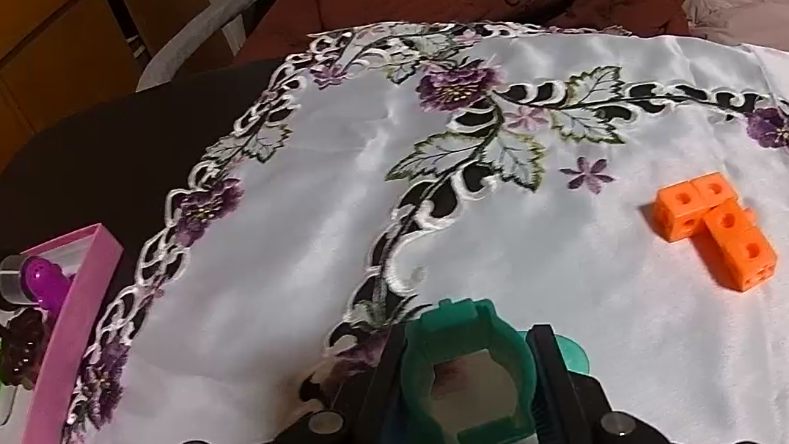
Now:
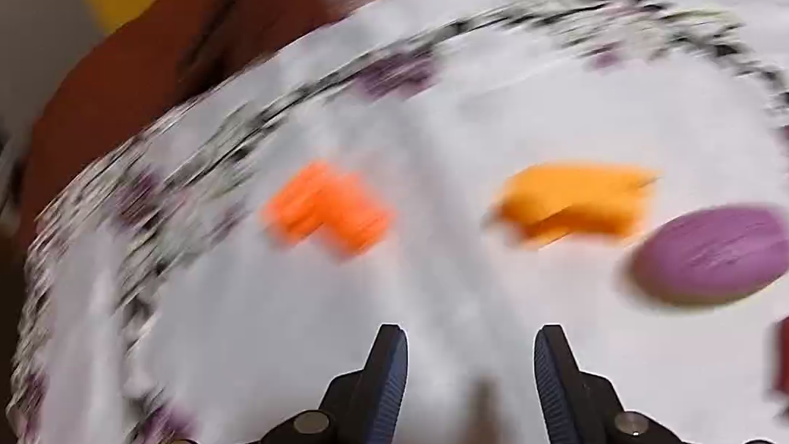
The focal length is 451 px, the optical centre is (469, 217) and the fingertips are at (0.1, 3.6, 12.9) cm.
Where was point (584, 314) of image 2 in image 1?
out of view
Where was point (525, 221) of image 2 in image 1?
out of view
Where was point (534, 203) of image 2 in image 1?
out of view
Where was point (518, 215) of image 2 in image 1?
out of view
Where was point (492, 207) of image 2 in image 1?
out of view
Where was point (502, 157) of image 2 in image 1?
out of view
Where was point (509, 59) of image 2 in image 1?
out of view
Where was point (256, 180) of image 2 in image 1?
[627, 150]
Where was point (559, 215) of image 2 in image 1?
out of view
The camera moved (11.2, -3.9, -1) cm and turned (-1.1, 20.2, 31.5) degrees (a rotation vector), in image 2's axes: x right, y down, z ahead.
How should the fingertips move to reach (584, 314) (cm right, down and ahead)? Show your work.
Match in image 1: out of view, so can't triangulate
Estimated depth ≈ 18.8 cm
Right of the camera ≈ 5.0 cm
Down from the camera ≈ 4.2 cm
From the fingertips = (right, down, depth) - fingertips = (5.0, 4.2, 18.8) - (0.1, 3.6, 12.9) = (4.9, 0.6, 5.9) cm
Between the fingers? no
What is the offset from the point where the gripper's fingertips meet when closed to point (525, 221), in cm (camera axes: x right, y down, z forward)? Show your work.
Match in image 1: out of view, so can't triangulate
Estimated depth ≈ 20.4 cm
Right of the camera = (x - centre x) · depth / focal length = (525 - 469) · 20.4 / 451 = 2.5 cm
Down from the camera = (y - centre y) · depth / focal length = (221 - 217) · 20.4 / 451 = 0.2 cm
From the fingertips = (right, down, depth) - fingertips = (2.5, 0.2, 20.4) - (0.1, 3.6, 12.9) = (2.4, -3.4, 7.5) cm
Between the fingers? no
